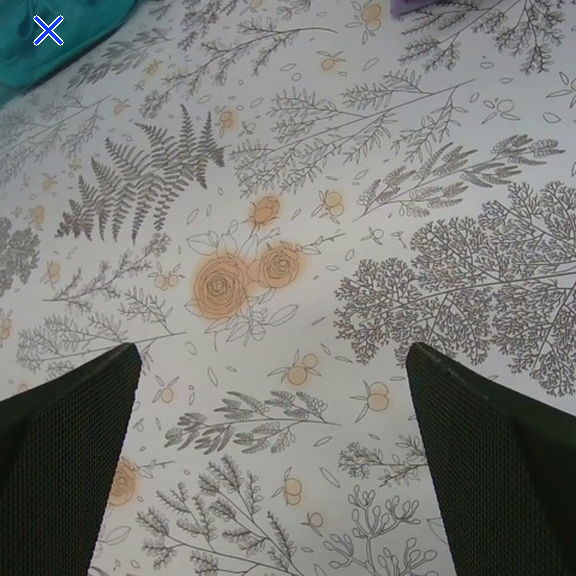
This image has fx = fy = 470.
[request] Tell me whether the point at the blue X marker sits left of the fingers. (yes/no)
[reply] yes
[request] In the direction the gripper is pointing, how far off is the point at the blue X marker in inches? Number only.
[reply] 13.4
